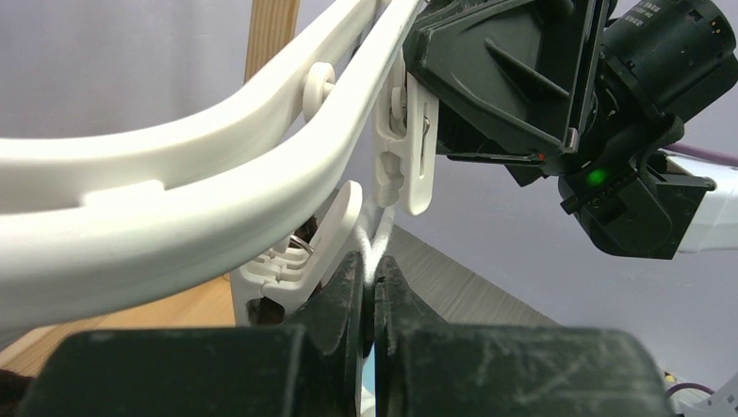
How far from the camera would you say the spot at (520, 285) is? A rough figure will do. Relative to the camera, the spot at (520, 285) sits at a depth of 81 cm.
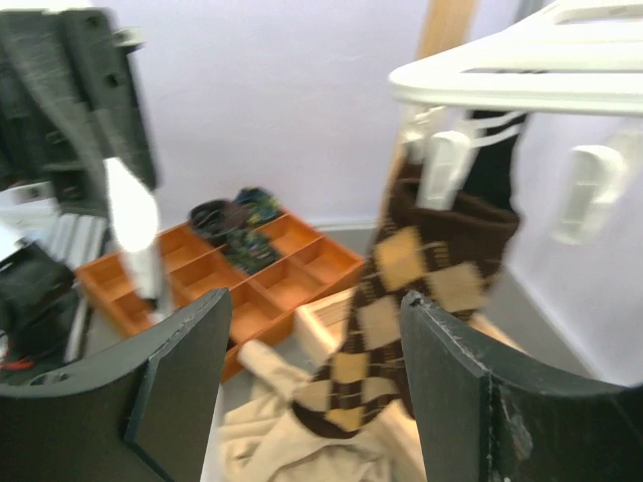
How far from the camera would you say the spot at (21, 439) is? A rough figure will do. Relative to the camera, the spot at (21, 439) sits at a depth of 5 cm.
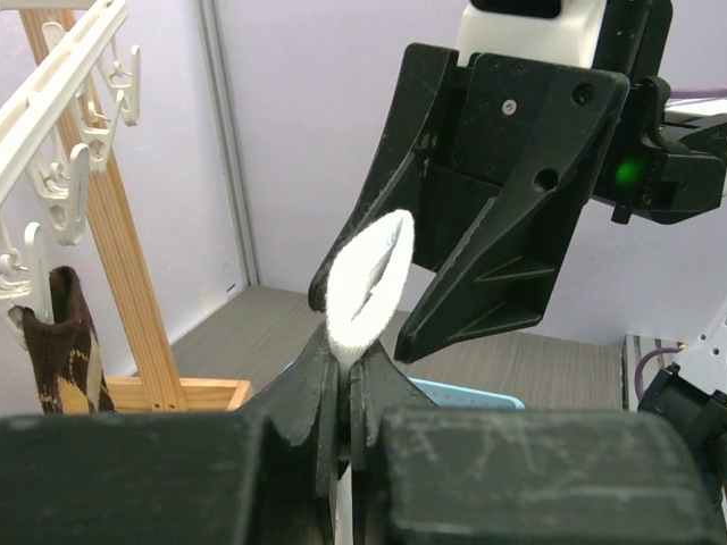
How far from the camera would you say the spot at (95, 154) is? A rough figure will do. Relative to the camera, the spot at (95, 154) sits at a depth of 30 cm.
